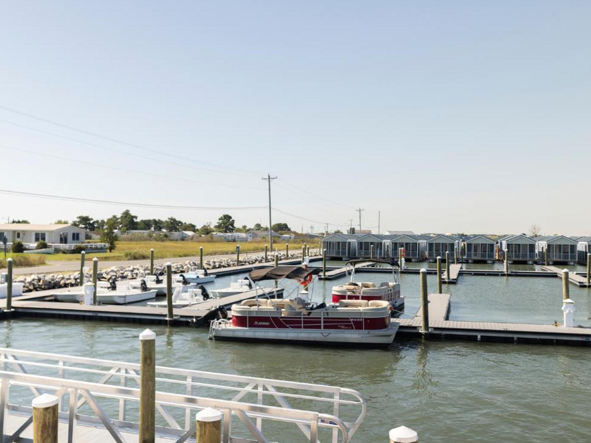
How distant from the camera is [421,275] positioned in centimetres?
2070

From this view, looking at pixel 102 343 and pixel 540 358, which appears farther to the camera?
pixel 102 343

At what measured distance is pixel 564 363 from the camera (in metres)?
16.6

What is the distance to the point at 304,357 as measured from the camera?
1828cm

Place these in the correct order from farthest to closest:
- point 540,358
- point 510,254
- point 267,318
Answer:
point 510,254 > point 267,318 > point 540,358

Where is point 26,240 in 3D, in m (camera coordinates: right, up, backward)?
(-38.32, -2.81, -76.36)

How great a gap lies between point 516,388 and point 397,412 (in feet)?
12.7

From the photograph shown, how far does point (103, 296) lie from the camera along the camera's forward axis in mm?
28660

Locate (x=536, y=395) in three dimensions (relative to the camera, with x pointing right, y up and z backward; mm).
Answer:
(6135, -4428, -13272)

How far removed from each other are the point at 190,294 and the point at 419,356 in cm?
1409

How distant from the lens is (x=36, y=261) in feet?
152

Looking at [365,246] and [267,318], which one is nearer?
[267,318]

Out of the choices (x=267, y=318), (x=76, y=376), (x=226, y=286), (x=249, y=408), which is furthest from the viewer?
(x=226, y=286)

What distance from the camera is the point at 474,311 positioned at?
27.9 metres

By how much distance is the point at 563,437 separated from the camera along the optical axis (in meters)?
10.4

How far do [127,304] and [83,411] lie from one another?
19.1m

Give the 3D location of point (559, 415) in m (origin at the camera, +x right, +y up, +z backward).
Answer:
(5.97, -4.39, -11.78)

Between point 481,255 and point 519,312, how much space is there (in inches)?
1669

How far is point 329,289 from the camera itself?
39.7m

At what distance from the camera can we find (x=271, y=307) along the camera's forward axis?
800 inches

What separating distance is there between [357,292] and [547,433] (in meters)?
13.9

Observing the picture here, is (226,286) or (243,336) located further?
(226,286)

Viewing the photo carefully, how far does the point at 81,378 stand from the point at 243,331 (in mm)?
6907
